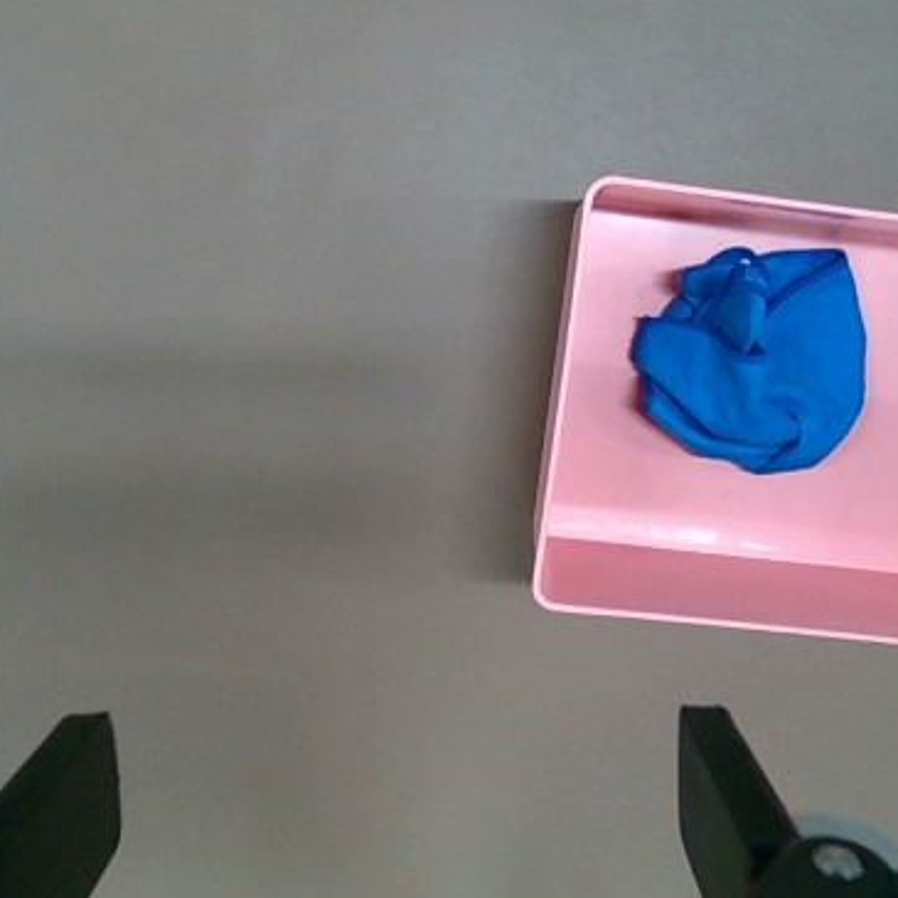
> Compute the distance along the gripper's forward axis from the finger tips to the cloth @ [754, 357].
Approximately 15.7 inches
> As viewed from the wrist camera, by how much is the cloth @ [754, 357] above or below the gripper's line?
Up by 1.1 inches
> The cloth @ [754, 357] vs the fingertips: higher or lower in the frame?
Higher
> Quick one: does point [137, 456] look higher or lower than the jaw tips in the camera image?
Higher
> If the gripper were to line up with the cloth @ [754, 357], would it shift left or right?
Right
